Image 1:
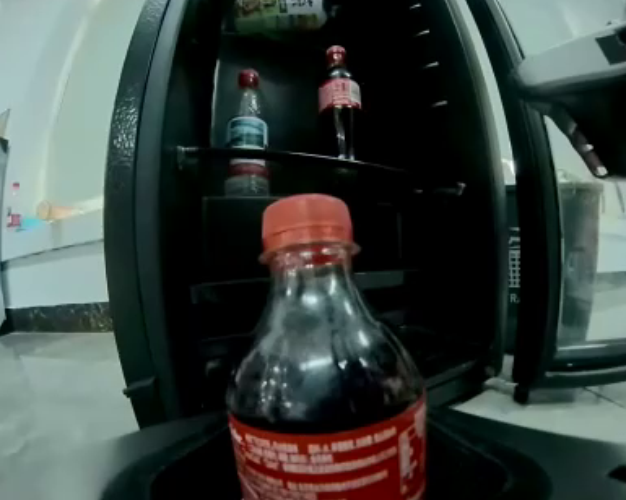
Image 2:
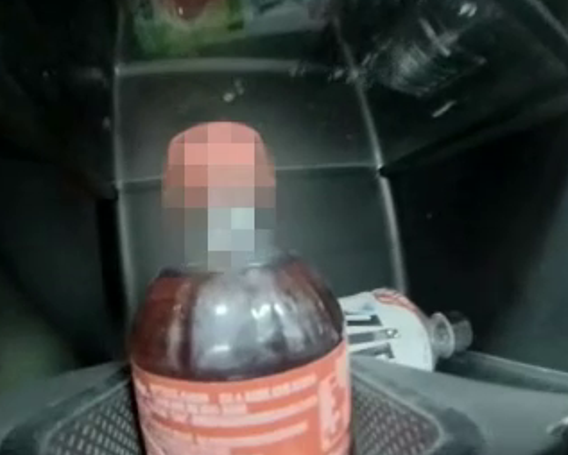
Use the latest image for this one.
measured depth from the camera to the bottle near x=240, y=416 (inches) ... 2.5
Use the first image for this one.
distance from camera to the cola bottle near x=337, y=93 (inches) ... 12.8
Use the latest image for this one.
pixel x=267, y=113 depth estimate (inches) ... 11.5
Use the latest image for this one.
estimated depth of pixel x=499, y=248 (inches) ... 8.2
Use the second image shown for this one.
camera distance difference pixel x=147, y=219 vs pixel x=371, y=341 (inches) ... 2.7
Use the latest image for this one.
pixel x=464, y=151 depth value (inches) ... 8.7
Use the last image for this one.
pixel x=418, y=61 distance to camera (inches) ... 8.6
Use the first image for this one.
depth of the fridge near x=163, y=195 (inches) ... 5.6
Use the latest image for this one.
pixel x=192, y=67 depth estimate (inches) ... 10.5
